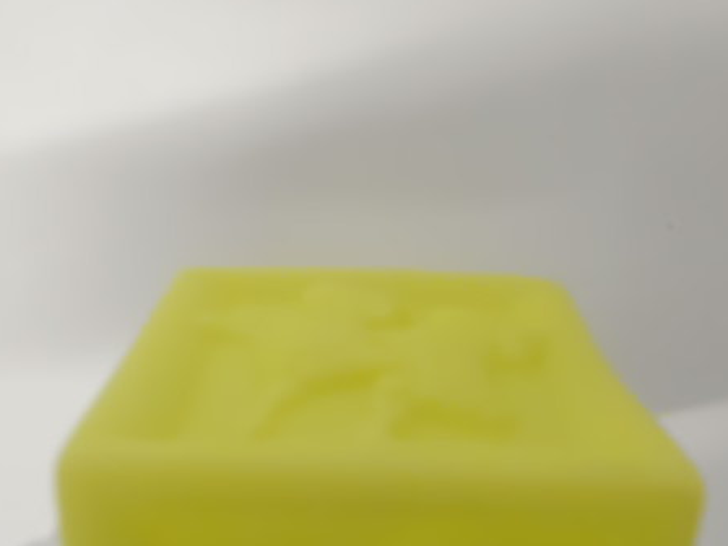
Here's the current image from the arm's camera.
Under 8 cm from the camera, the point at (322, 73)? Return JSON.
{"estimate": false}
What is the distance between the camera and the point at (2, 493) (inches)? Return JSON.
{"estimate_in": 6.9}
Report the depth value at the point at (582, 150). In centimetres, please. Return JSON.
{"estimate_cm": 15.4}
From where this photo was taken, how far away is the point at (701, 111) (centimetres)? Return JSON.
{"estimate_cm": 15.2}
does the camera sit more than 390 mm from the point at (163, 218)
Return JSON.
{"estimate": false}
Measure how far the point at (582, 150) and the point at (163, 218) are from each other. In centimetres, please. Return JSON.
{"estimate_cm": 8.1}
